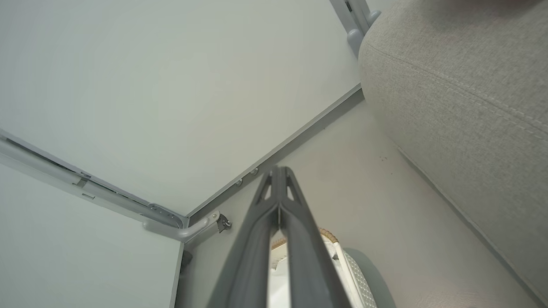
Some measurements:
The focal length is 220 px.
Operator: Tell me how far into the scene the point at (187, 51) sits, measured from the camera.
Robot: 643 mm.
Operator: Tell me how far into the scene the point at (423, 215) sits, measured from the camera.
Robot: 479 mm.
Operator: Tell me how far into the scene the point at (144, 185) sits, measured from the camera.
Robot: 918 mm.
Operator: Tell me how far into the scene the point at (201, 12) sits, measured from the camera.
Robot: 594 mm.
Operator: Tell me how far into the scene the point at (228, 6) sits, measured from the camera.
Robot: 596 mm.
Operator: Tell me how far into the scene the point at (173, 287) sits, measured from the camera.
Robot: 780 mm.
